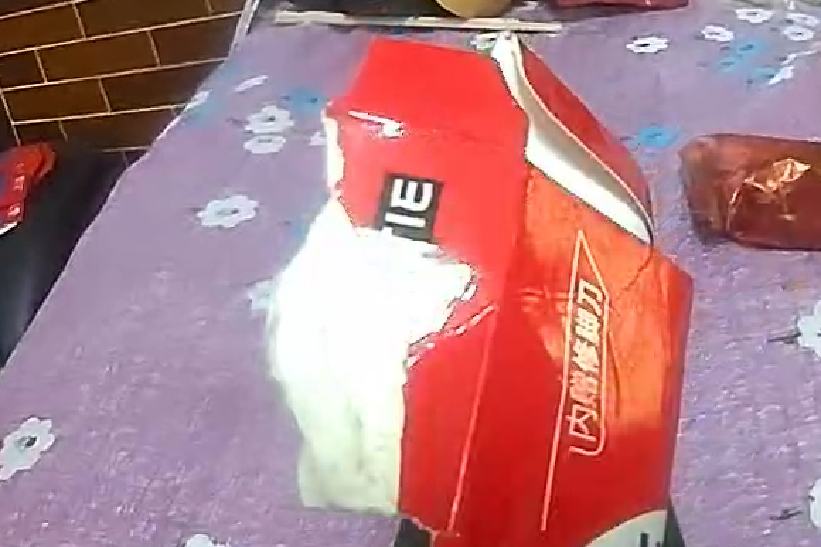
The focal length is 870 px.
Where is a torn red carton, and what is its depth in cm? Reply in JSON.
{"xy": [479, 315], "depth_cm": 8.7}
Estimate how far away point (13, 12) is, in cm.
94.1
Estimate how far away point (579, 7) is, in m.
0.501
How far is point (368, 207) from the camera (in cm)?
9.0
